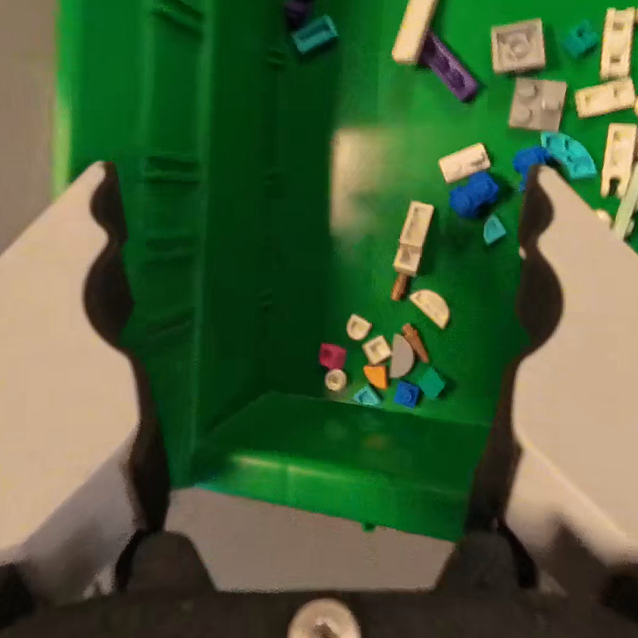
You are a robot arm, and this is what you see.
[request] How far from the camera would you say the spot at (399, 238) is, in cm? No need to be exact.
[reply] approx. 22 centimeters
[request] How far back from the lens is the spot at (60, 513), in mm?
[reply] approx. 68 millimeters
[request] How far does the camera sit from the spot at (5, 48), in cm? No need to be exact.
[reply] approx. 27 centimeters
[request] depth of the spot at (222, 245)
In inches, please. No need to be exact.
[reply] approx. 8 inches
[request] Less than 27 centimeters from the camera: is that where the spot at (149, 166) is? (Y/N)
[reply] Y
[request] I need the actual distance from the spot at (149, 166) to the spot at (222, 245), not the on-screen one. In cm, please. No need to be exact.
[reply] approx. 4 centimeters
